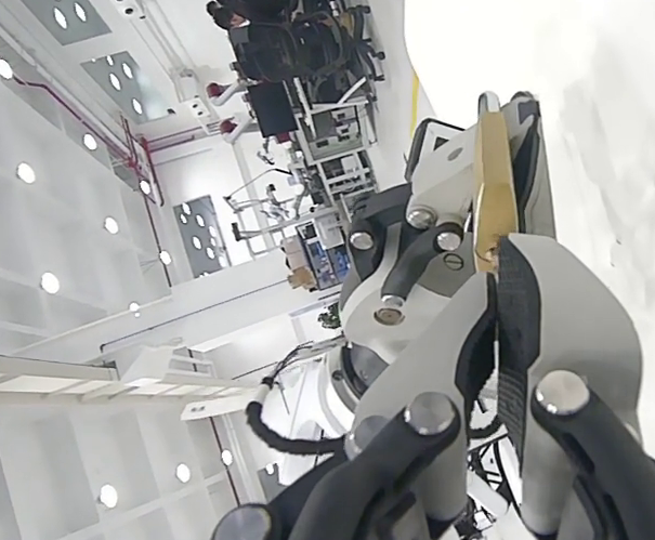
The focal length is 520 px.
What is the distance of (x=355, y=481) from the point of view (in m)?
0.077

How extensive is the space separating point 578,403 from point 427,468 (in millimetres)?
26

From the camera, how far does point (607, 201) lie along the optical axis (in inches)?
10.66

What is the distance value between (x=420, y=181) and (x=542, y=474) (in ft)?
0.373

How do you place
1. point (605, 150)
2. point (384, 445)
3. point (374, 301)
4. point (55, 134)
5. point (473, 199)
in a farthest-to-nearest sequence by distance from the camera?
point (55, 134) > point (605, 150) > point (374, 301) > point (473, 199) > point (384, 445)

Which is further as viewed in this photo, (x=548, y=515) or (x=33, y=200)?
(x=33, y=200)

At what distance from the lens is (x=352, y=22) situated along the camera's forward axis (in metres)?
4.074

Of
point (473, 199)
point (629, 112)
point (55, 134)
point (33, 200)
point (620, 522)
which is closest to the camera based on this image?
point (620, 522)

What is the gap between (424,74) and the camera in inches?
20.60

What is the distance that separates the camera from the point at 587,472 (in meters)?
0.069

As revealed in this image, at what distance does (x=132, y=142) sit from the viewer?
21.565 ft

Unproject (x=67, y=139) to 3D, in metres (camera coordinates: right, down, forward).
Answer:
(-2.455, -1.259, 5.704)

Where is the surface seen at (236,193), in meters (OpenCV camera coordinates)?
(-0.965, -0.845, 6.226)

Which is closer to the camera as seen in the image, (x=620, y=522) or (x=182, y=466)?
(x=620, y=522)

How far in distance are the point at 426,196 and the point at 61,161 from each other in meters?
5.948

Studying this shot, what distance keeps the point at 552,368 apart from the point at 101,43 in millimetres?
6567

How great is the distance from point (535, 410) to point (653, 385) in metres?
0.290

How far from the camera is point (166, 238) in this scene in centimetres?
645.6

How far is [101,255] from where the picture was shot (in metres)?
5.522

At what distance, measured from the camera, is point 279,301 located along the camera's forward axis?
5.243 m

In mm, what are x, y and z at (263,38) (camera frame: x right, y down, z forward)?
(-443, -1671, 3977)

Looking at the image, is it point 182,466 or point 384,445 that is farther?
point 182,466

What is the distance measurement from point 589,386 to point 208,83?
21.344 ft
